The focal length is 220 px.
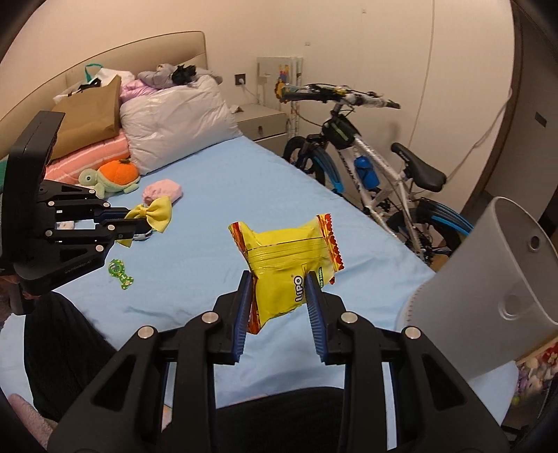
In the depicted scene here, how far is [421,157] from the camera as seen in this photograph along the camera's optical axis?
849mm

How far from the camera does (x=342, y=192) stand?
94.7 cm

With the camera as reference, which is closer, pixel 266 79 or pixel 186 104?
pixel 186 104

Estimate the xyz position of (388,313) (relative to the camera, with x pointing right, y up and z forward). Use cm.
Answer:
(22.1, -17.9, 36.6)

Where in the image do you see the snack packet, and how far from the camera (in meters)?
(289, 261), 0.126 meters

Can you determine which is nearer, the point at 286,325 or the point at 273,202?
the point at 286,325

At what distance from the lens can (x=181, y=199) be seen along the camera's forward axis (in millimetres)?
612

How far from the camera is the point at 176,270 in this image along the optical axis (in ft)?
1.418

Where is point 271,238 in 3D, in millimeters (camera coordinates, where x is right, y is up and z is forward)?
(-4, -9, 127)

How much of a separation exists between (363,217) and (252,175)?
385mm

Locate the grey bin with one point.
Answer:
[495, 279]

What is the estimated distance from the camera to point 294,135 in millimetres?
1504

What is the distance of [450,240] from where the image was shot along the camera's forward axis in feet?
2.190

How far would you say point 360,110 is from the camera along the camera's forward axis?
1.011 metres

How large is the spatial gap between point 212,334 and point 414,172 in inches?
31.12

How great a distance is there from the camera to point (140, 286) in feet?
1.280

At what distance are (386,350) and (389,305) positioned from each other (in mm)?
389

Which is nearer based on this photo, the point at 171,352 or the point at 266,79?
the point at 171,352

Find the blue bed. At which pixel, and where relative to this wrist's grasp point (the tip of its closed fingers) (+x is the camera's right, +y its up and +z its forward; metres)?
[216,181], offset (-0.205, 0.177, 0.551)

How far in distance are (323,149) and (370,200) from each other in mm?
339
